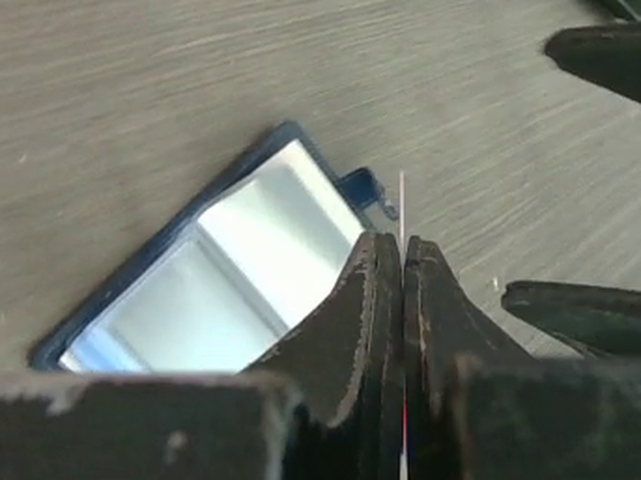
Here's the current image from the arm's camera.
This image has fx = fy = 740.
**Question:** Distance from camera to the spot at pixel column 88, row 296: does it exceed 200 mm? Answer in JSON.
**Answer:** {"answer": true}

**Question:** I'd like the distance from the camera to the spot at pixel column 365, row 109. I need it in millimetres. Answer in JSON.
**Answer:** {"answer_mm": 404}

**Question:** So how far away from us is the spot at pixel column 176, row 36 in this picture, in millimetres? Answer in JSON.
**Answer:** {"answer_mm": 341}

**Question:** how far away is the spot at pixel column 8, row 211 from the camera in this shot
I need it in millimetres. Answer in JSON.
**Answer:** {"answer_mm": 296}

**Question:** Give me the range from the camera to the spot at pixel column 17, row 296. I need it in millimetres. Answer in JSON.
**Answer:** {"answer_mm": 297}

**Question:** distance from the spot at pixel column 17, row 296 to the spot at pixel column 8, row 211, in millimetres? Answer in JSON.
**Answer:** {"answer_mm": 32}

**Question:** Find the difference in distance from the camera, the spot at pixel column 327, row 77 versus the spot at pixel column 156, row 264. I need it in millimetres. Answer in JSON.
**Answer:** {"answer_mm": 70}

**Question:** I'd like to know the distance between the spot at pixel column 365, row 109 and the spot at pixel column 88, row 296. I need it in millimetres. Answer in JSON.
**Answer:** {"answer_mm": 176}

